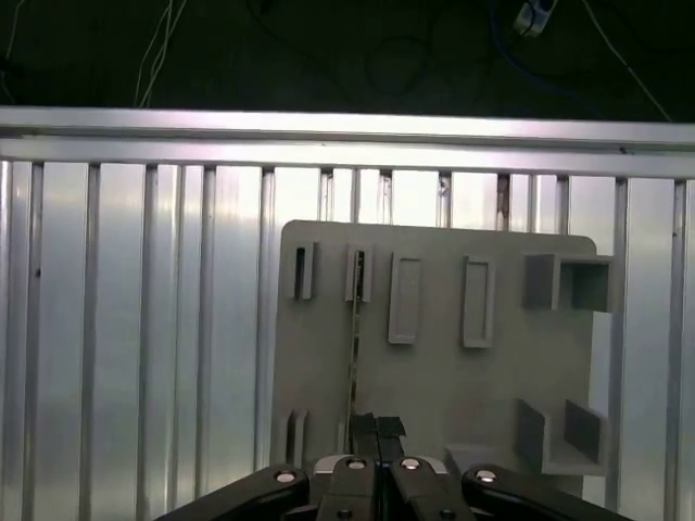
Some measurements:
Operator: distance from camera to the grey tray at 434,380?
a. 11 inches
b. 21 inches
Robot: a
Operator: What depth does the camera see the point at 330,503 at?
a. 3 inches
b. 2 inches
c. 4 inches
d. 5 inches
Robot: c
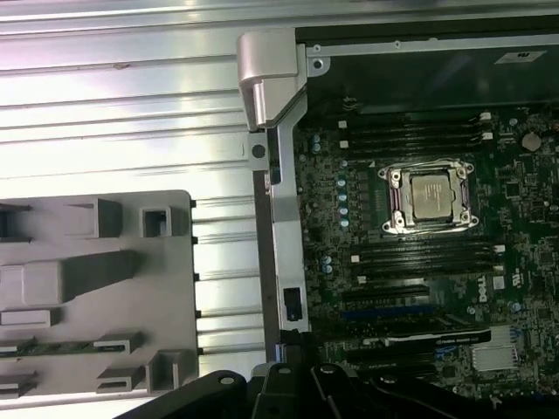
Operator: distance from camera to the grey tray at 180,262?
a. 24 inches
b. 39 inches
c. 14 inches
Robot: c
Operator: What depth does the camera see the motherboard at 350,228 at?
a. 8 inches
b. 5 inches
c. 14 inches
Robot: c
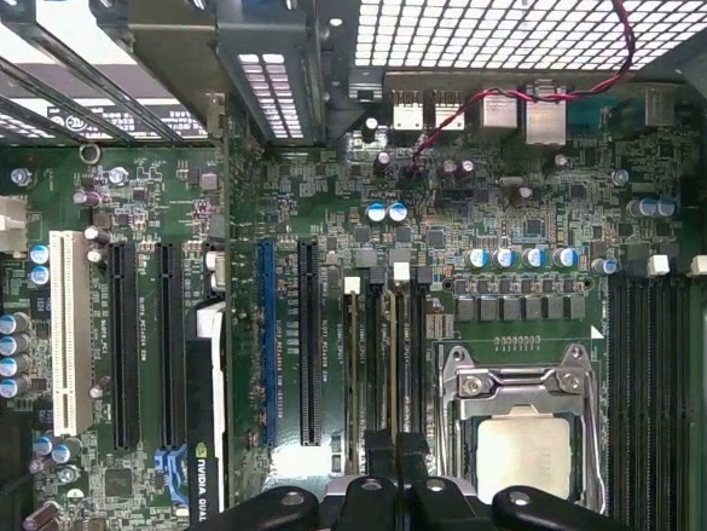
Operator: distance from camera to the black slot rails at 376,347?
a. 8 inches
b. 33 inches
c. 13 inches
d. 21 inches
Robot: a
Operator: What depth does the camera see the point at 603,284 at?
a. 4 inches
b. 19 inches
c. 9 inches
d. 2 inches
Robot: c
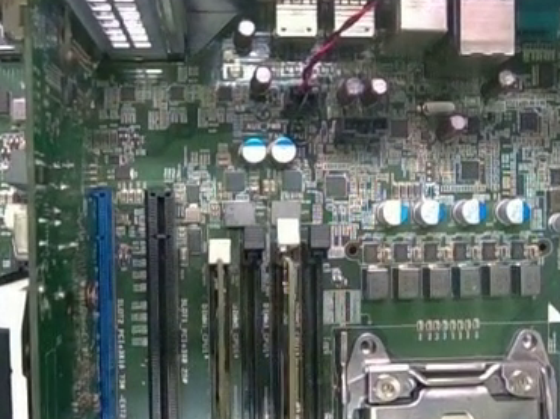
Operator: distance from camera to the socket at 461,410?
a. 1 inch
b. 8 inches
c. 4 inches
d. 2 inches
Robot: b
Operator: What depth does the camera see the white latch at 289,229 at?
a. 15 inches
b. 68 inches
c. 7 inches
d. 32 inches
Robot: c
